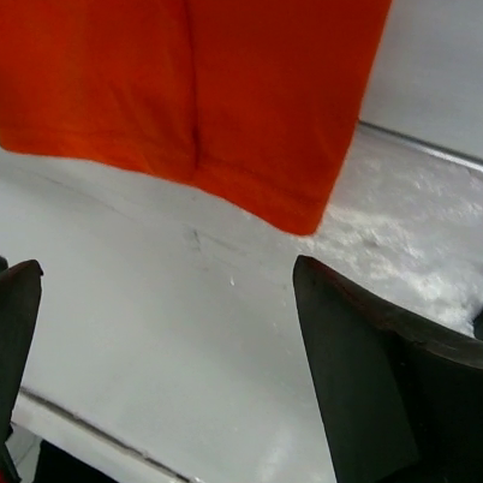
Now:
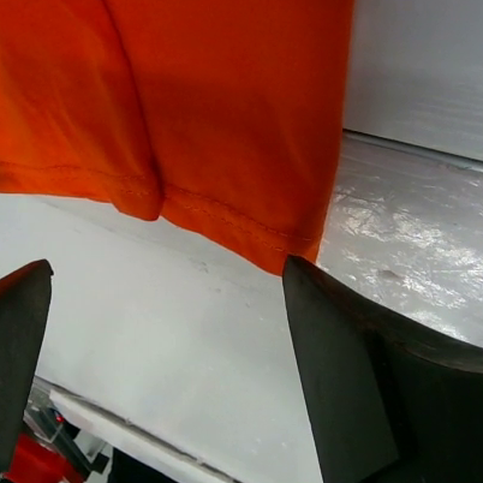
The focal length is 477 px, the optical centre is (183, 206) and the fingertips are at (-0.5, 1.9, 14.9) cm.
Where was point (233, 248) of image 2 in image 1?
[252, 210]
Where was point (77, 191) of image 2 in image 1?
[115, 157]
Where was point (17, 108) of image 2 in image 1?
[79, 78]
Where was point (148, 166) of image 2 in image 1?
[191, 137]
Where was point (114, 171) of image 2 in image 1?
[159, 138]
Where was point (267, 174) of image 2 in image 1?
[293, 150]
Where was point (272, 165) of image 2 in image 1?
[298, 142]
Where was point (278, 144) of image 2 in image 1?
[306, 126]
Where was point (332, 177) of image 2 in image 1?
[343, 157]
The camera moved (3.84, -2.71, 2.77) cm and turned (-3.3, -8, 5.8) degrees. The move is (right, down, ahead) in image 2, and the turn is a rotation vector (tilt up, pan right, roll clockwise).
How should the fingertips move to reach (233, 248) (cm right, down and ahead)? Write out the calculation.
Same point in image 1: (252, 210)
Lens distortion: small
Without the rotation = (252, 210) rotated by (3.3, 8, -5.8) degrees = (321, 172)
Disparity in x = 321 - 233 = 88 px
Pixels from centre = 321 - 183 = 138 px
Depth = (focal length · move right - pixels from centre · move ahead) / disparity = (477 · 3.84 - 138 · 2.77) / 88 = (1831.68 - 382.26) / 88 = 1449.42 / 88 = 16.5 cm
Right of the camera = (x - centre x) · depth / focal length = (233 - 183) · 16.5 / 477 = 1.7 cm
Down from the camera = (y - centre y) · depth / focal length = (248 - 206) · 16.5 / 477 = 1.5 cm
Offset = (right, down, depth) - fingertips = (1.7, 1.5, 16.5) - (-0.5, 1.9, 14.9) = (2.2, -0.4, 1.6) cm
Between the fingers? maybe
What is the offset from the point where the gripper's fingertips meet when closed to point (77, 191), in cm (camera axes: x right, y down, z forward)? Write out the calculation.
Same point in image 1: (115, 157)
Lens distortion: small
Without the rotation = (115, 157) rotated by (3.3, 8, -5.8) degrees = (176, 133)
Disparity in x = 176 - 77 = 99 px
Pixels from centre = 176 - 183 = -7 px
Depth = (focal length · move right - pixels from centre · move ahead) / disparity = (477 · 3.84 - (-7) · 2.77) / 99 = (1831.68 - (-19.39)) / 99 = 1851.07 / 99 = 18.7 cm
Right of the camera = (x - centre x) · depth / focal length = (77 - 183) · 18.7 / 477 = -4.2 cm
Down from the camera = (y - centre y) · depth / focal length = (191 - 206) · 18.7 / 477 = -0.6 cm
Offset = (right, down, depth) - fingertips = (-4.2, -0.6, 18.7) - (-0.5, 1.9, 14.9) = (-3.7, -2.5, 3.8) cm
Between the fingers? no
